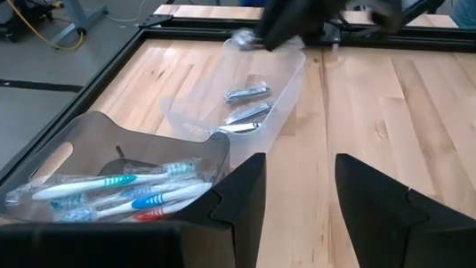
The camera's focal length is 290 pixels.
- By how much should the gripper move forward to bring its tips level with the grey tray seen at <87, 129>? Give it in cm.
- 21.6 centimetres
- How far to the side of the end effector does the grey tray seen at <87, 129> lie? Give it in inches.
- left 9.2 inches
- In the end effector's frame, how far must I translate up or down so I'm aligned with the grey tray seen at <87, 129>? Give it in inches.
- down 2.8 inches
